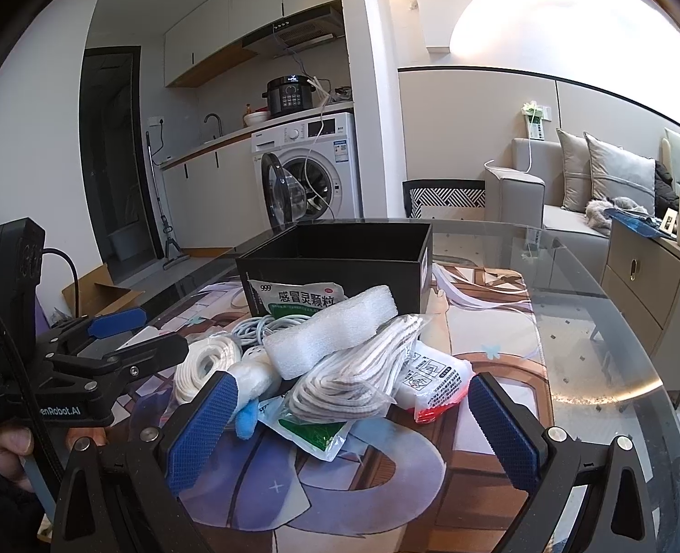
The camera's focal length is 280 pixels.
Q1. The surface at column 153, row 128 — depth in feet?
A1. 5.8 feet

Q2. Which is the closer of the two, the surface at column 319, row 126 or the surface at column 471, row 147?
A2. the surface at column 319, row 126

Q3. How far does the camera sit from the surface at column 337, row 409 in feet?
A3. 0.4 feet

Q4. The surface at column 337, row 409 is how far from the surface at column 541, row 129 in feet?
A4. 6.1 feet

